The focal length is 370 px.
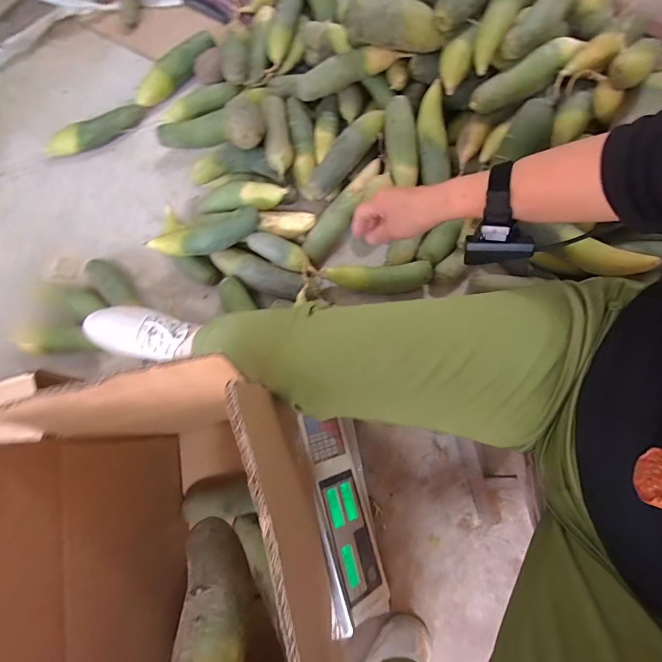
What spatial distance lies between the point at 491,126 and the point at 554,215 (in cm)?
42.5

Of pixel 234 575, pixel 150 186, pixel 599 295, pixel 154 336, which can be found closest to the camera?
pixel 234 575

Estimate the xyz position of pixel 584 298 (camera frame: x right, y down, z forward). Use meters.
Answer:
(0.257, -0.033, 0.373)

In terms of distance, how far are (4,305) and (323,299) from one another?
667 millimetres

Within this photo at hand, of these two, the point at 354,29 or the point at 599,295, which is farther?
the point at 354,29

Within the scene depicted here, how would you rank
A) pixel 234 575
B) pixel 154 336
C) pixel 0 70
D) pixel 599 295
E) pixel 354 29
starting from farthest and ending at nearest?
pixel 0 70 → pixel 354 29 → pixel 154 336 → pixel 599 295 → pixel 234 575

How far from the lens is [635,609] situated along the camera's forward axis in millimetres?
305

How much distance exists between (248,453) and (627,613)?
345mm

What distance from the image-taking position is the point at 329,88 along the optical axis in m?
0.779

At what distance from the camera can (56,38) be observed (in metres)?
1.000

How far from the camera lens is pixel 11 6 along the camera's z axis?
99.7 cm

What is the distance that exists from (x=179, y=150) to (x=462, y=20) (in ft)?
2.075

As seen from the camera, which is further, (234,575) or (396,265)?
(396,265)

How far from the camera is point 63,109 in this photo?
0.976 m

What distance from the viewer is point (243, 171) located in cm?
78.6

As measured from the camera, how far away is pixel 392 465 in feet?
2.184

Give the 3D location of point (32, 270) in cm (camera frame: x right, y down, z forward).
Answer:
(-65.2, -13.2, 80.5)

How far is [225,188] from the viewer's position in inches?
30.18

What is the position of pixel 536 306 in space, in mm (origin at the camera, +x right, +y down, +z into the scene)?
(209, -25, 374)

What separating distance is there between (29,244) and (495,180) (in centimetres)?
95.7

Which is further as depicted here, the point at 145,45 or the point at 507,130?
the point at 145,45

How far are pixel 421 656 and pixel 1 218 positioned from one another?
3.880 feet

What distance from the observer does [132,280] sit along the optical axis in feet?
2.513
